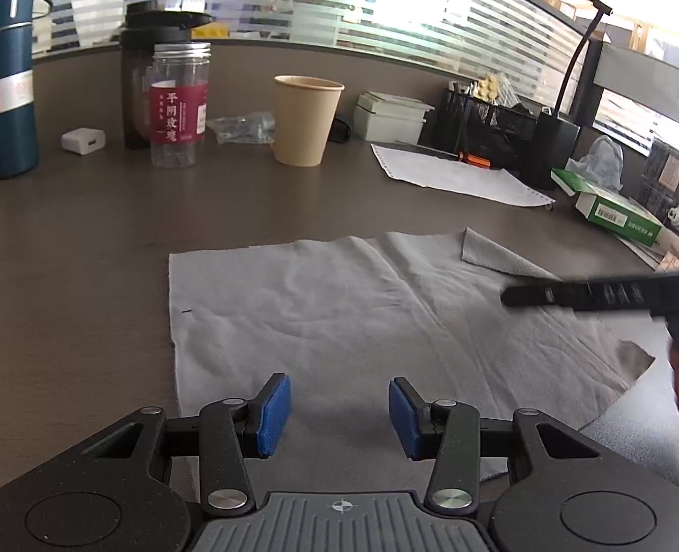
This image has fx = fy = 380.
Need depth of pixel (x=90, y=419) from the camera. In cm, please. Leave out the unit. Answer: 13.6
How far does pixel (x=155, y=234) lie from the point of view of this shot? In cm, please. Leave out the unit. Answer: 26.4
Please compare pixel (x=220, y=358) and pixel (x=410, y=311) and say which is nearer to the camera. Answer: pixel (x=220, y=358)
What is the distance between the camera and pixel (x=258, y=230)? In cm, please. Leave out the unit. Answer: 28.9
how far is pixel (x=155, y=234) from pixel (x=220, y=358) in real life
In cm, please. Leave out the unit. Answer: 13.8
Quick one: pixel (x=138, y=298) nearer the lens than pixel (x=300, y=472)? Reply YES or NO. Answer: NO
